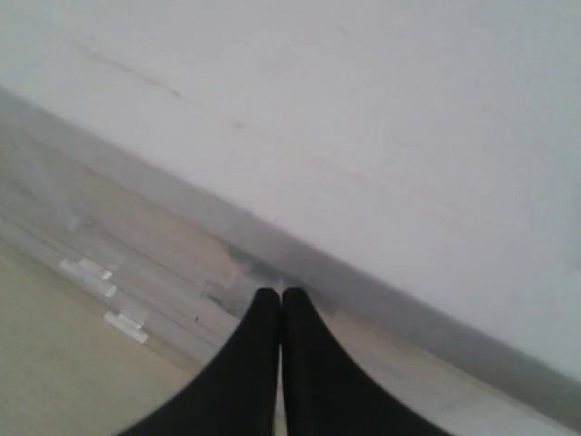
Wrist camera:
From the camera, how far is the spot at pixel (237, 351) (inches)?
Approx. 3.4 in
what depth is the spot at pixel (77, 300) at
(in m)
Approx. 0.325 m
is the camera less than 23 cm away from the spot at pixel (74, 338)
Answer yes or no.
No
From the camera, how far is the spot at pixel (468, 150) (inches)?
Approx. 3.8 in
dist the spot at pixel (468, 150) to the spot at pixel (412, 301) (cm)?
Approx. 3.7 cm
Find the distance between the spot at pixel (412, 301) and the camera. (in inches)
Approx. 3.1 in
